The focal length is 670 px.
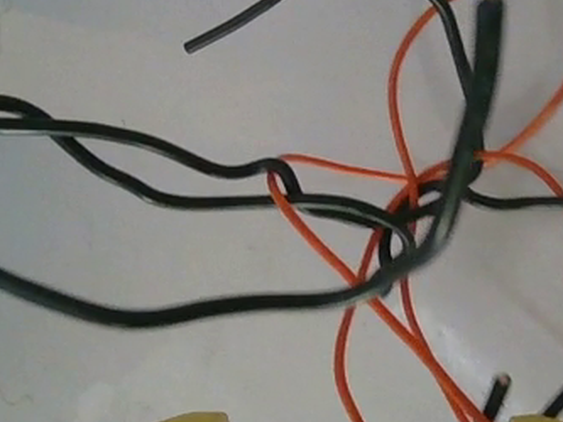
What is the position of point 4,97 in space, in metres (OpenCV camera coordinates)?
(-0.119, -0.050, 0.303)

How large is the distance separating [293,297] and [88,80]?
142 millimetres

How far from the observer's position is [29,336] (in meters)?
0.315

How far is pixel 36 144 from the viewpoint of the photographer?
0.309 meters

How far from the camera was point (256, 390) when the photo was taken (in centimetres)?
20.5

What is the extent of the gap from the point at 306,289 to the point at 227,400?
5.2cm

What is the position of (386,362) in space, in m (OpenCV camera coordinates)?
(0.027, 0.039, 0.169)

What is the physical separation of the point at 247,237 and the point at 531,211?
3.68 inches

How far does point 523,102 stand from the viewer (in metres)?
0.141

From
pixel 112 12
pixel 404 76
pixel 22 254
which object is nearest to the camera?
pixel 404 76

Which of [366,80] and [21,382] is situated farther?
[21,382]

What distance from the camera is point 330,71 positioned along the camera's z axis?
0.599ft

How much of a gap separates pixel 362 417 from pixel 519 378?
1.89 inches

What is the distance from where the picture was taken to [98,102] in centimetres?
27.0

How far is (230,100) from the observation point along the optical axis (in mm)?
213

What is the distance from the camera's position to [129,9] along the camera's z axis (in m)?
0.255

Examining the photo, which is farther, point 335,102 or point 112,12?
point 112,12

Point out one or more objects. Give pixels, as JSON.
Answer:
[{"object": "thick black strand", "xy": [186, 306]}]
